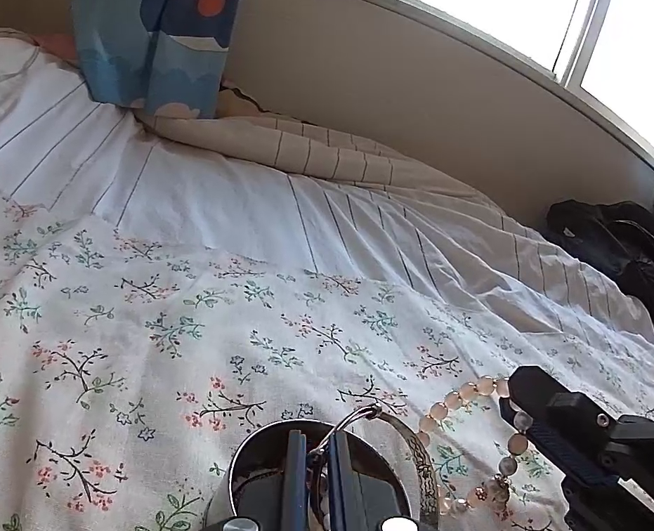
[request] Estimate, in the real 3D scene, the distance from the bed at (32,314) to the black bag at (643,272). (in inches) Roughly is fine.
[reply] 42
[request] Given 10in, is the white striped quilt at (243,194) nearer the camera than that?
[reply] no
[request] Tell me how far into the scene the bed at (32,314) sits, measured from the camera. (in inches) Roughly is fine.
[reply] 11
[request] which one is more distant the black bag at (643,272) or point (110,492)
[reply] black bag at (643,272)
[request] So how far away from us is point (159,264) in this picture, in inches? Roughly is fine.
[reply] 16
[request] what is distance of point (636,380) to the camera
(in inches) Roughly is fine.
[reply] 21
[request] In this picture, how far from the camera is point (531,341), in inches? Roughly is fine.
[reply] 21
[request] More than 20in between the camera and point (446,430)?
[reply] no
